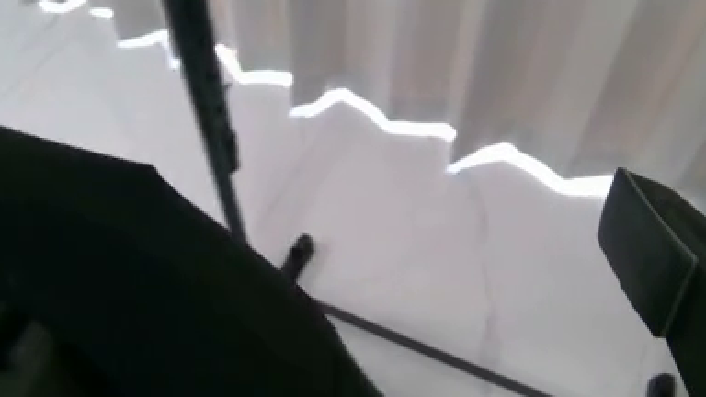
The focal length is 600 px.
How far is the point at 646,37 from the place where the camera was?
1053 mm

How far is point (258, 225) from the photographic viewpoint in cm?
127.7

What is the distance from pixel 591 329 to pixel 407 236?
1.326 feet

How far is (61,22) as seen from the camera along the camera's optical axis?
5.371 ft

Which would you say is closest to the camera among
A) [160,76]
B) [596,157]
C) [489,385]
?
[489,385]

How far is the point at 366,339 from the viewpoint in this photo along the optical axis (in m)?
1.14

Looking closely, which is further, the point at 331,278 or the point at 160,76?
the point at 160,76

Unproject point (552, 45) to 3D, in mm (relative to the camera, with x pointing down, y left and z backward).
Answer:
(-291, -378, -1143)

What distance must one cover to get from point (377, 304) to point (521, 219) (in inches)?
14.66

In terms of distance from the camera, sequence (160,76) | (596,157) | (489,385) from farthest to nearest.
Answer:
(160,76), (596,157), (489,385)

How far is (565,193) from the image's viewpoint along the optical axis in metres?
1.33

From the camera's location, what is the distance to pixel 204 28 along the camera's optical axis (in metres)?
0.61

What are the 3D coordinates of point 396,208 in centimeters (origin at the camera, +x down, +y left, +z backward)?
(2.3, -9.4, -131.3)

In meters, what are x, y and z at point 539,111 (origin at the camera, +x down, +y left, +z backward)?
(-0.185, -0.395, -1.276)

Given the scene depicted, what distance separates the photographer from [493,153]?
1.38m

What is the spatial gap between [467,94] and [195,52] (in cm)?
77.9

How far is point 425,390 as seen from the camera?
3.576 ft

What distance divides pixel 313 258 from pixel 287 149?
29.3 centimetres

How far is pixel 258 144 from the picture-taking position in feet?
4.61

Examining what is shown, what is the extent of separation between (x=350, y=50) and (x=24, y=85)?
84.7cm

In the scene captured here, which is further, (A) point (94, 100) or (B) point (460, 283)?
(A) point (94, 100)

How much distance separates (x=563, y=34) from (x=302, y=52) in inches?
22.70

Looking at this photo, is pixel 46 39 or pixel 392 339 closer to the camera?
pixel 392 339
